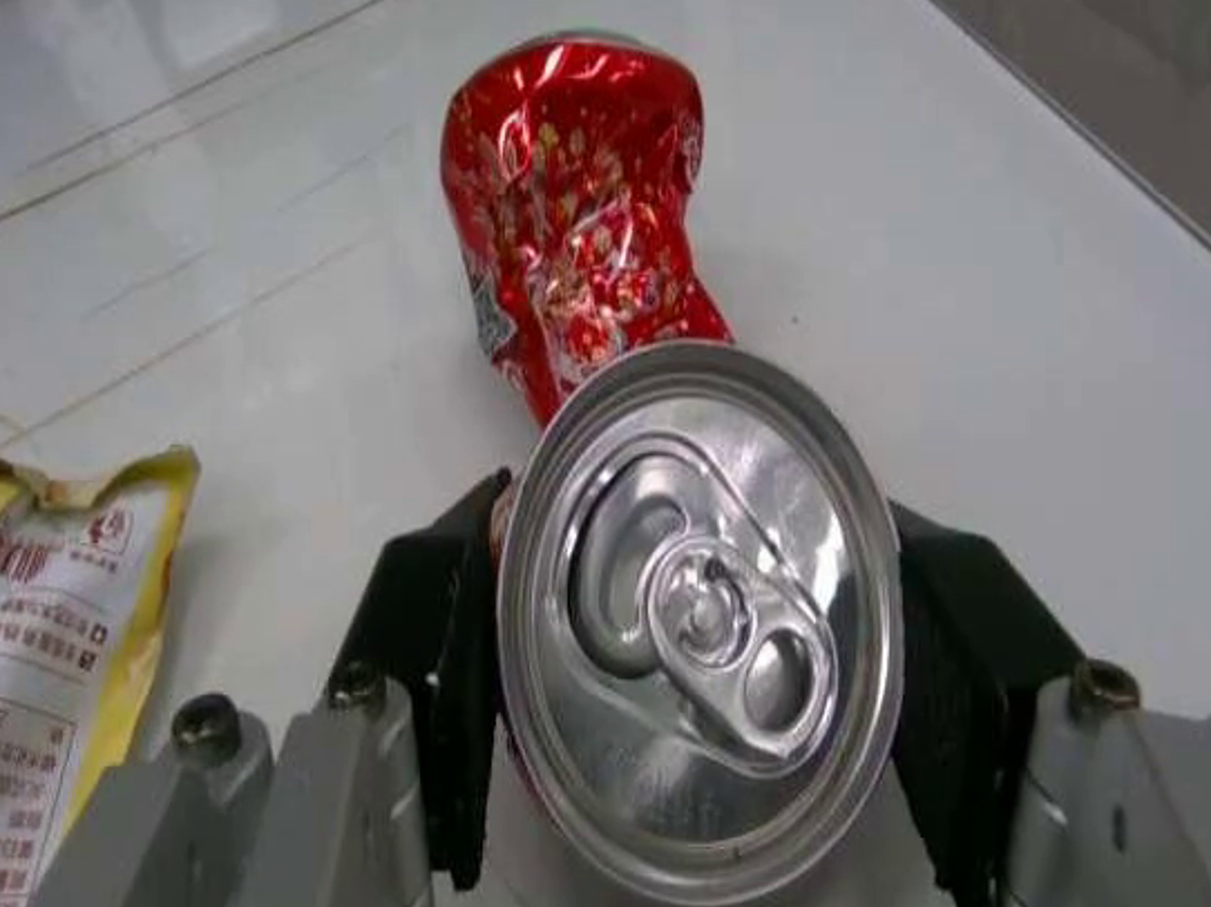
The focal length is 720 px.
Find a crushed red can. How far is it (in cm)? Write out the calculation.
Pixel: (570, 146)
Endpoints: (462, 249), (689, 196)
Size in pixels = sqrt((689 - 462)^2 + (249 - 196)^2) = 233 px
True size ≈ 4.6 cm
Distance from the camera = focal length * true size / size in pixels = 720 * 4.6 / 233 = 14.2 cm
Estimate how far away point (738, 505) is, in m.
0.108
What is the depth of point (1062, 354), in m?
0.142
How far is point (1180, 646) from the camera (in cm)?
10.9
